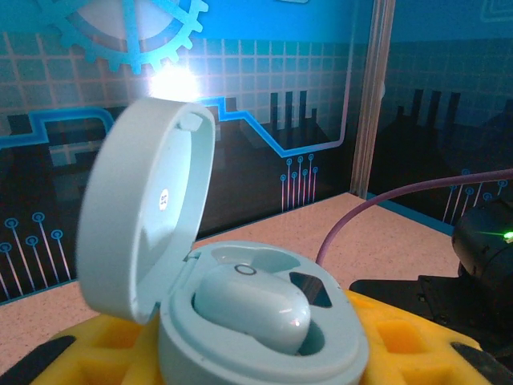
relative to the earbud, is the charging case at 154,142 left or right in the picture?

left

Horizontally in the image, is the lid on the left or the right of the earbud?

left

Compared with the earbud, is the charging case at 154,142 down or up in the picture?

up

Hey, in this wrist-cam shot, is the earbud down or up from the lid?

down

